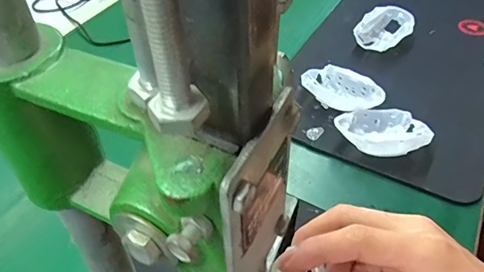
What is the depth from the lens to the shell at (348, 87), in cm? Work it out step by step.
Edge pixels: (301, 75), (383, 102)
Real size across the view ≈ 12.0 cm
Apparent size = √((383 - 301)² + (102 - 75)²) = 86 px
Focal length ≈ 430 px
Distance from the camera = focal length · real size / apparent size = 430 · 12.0 / 86 = 60.0 cm
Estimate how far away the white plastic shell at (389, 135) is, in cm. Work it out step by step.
Edge pixels: (340, 132), (434, 133)
Real size across the view ≈ 11.6 cm
Apparent size = √((434 - 340)² + (133 - 132)²) = 94 px
Distance from the camera = focal length · real size / apparent size = 430 · 11.6 / 94 = 53.1 cm
